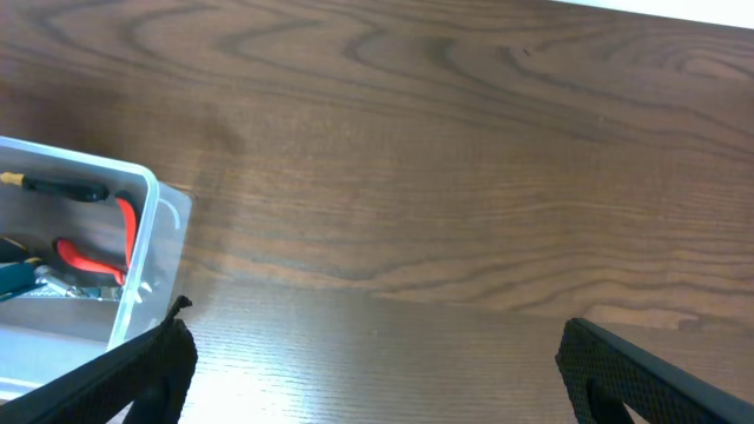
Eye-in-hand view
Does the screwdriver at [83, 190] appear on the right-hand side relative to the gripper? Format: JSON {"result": false}
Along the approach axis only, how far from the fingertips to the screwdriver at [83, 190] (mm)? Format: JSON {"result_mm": 269}
